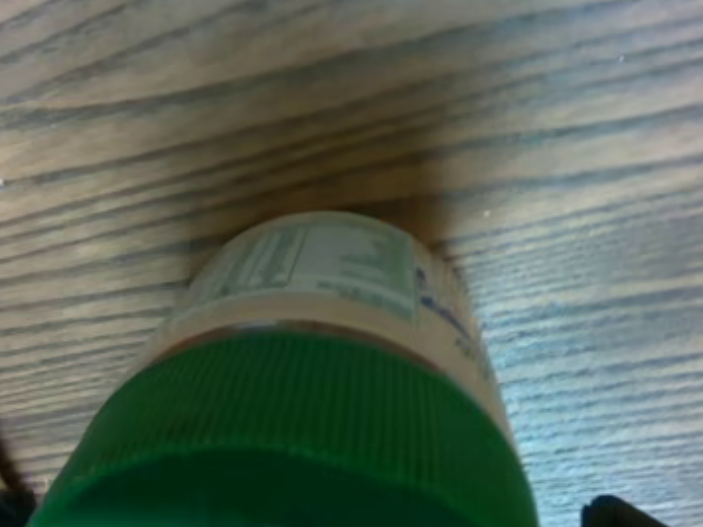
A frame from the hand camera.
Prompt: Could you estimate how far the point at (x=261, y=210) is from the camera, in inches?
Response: Estimated at 5.5 in.

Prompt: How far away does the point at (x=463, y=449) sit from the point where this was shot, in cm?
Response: Depth: 7.0 cm.

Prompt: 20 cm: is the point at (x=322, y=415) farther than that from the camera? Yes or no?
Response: No.

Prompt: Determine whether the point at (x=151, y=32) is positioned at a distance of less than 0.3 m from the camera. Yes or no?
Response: Yes.

